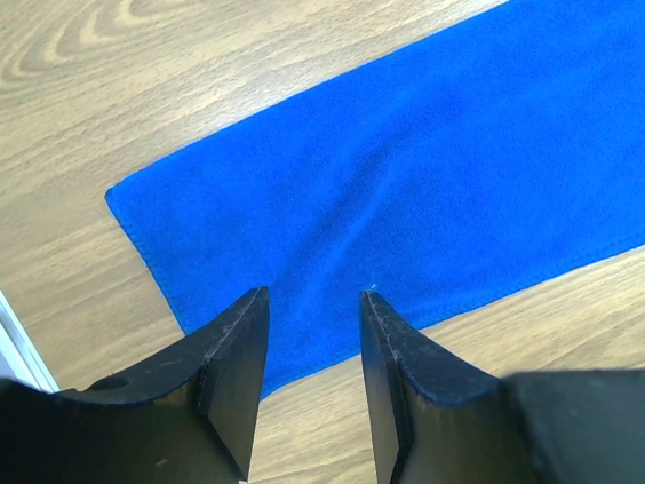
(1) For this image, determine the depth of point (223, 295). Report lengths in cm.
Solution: 25.8 centimetres
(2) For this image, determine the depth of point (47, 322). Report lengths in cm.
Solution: 26.7 centimetres
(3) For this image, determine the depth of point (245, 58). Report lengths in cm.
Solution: 23.4 centimetres
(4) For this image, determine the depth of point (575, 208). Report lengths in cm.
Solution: 24.2 centimetres
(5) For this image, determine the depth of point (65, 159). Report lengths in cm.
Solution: 24.7 centimetres
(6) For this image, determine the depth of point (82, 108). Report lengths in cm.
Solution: 24.2 centimetres
